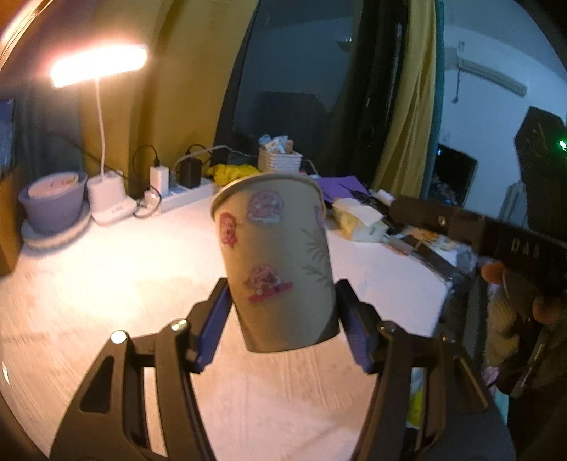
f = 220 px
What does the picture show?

A black gripper holds a cup with pink cartoon prints above a white table, with a lit lamp, a basket and yellow curtains behind it.

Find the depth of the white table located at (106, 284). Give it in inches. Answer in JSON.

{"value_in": 8.2}

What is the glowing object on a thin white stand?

A desk lamp

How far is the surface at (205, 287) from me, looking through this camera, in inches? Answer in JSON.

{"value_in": 10.3}

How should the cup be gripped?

Gently by its sides, without crushing it

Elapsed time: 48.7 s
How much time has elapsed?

48.7 s

